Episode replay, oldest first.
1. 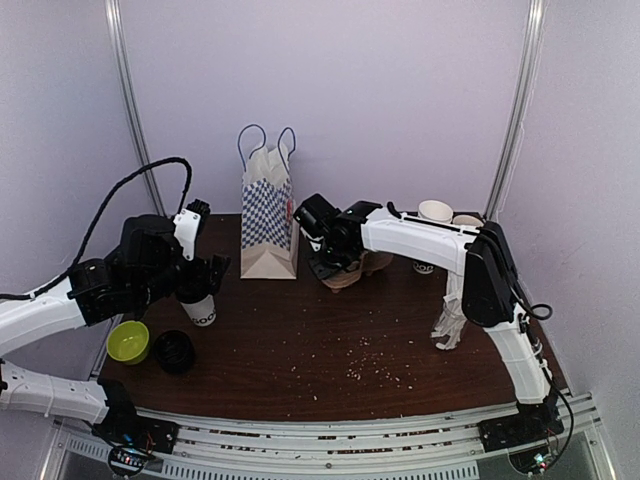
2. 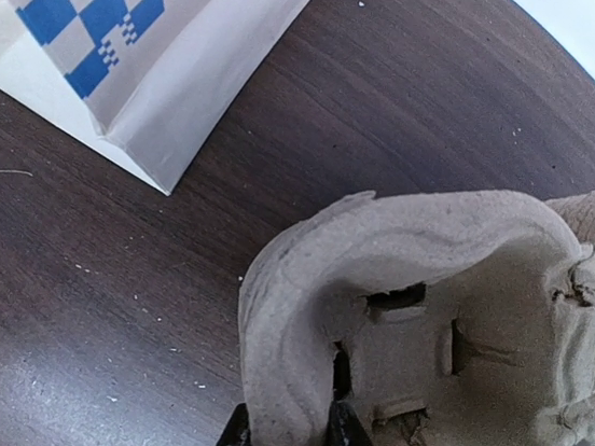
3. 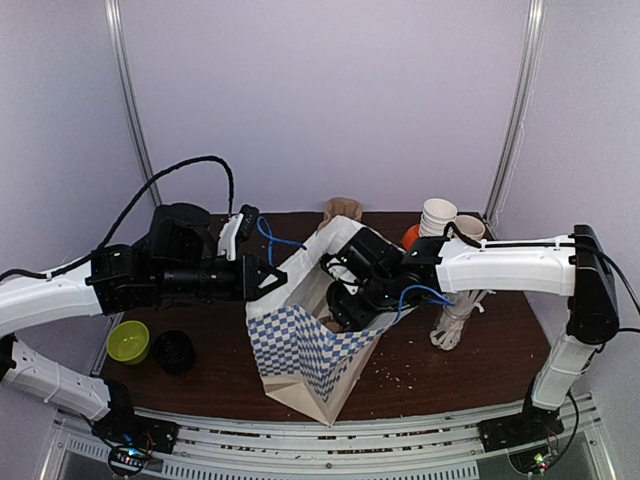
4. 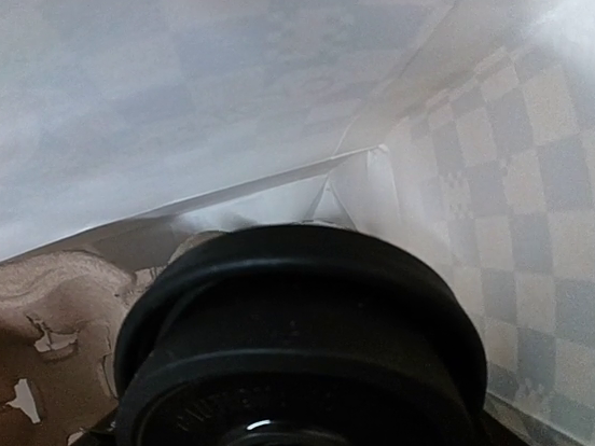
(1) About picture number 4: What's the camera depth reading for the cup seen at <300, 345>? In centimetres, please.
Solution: 5.4 centimeters.
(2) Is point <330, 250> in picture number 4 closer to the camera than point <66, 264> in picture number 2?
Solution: Yes.
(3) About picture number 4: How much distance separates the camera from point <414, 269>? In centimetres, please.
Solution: 7.1 centimeters.
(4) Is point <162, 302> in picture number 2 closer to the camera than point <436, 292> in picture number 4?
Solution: No.
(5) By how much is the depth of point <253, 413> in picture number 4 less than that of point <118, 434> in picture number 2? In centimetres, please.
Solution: 9.4 centimeters.
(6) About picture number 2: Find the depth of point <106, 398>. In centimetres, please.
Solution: 15.4 centimeters.
